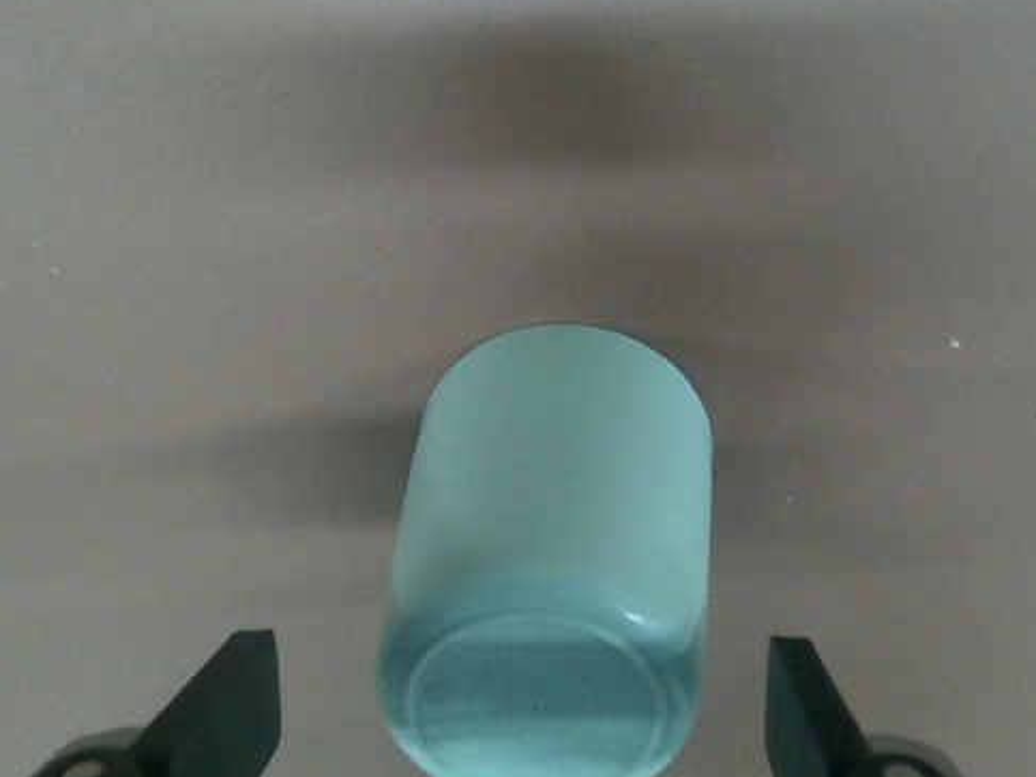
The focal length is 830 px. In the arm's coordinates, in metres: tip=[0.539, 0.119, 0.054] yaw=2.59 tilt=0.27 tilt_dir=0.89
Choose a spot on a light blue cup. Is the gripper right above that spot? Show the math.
Light blue cup: pixel (545, 627)
Spot straight below the gripper: (532, 655)
Error right in the picture ~ 0.006 m
Error up in the picture ~ 0.029 m
Picture right, in the arm's axes = (cos(yaw), sin(yaw)) = (cos(2.59), sin(2.59)) = (-0.852, 0.524)
Picture up, in the arm's axes = (-sin(yaw), cos(yaw)) = (-0.524, -0.852)
Move = error right * picture right + error up * picture up = 0.006 * (-0.852, 0.524) + 0.029 * (-0.524, -0.852) = (-0.020, -0.022) m
New position = tip + move = (0.539, 0.119) + (-0.020, -0.022) = (0.519, 0.097) m
Distance to move = sqrt((-0.020)**2 + (-0.022)**2) = 0.030 m
Lined up (within 0.02 m)? 0.030 >= 0.02, so no
